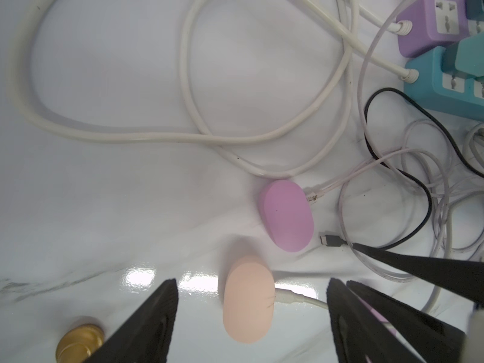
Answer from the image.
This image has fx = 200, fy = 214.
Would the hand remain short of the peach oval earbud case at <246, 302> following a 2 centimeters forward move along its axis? Yes.
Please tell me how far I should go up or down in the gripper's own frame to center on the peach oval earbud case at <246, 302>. 6.5 centimeters down.
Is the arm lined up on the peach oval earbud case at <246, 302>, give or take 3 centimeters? No.
